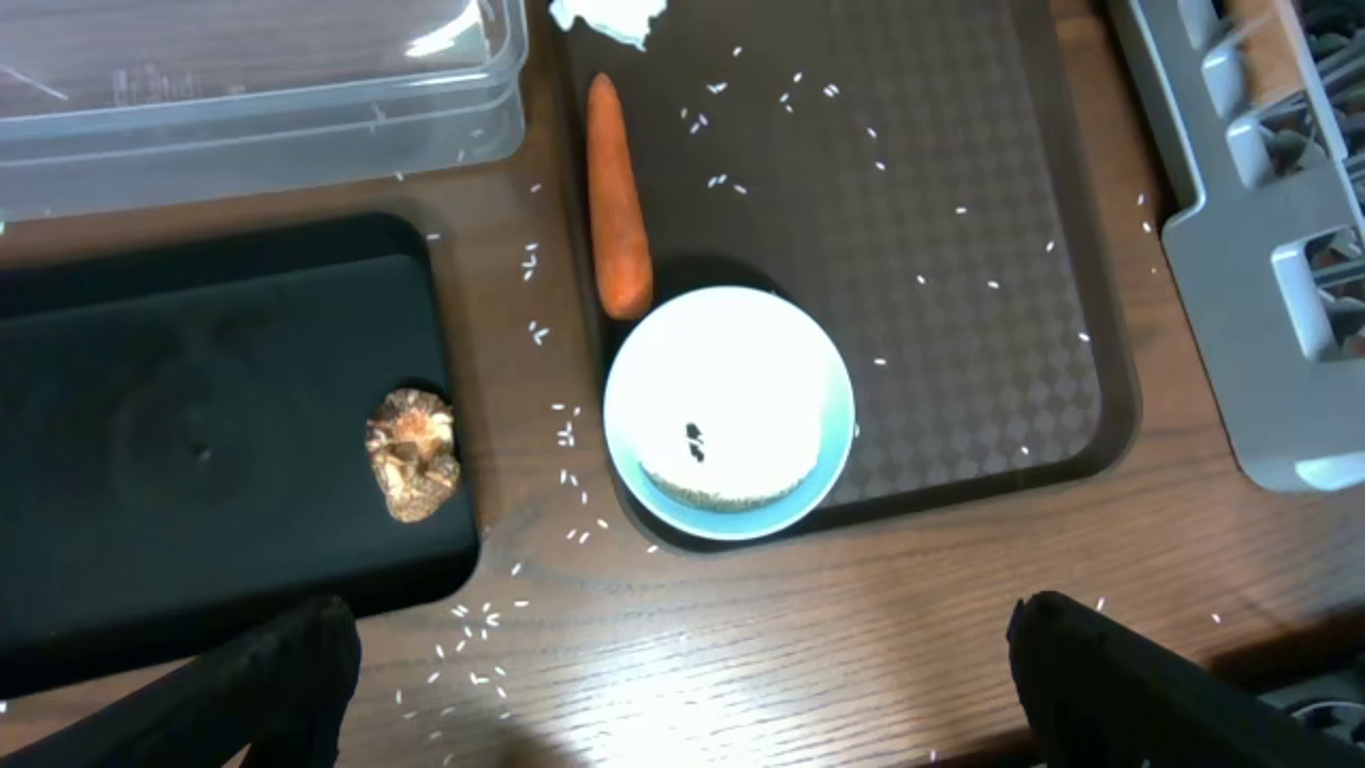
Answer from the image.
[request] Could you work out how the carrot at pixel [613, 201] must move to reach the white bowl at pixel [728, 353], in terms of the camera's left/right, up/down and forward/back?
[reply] right 59 millimetres, then down 78 millimetres, then back 0 millimetres
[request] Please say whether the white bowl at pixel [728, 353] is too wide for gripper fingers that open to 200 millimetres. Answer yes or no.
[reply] no
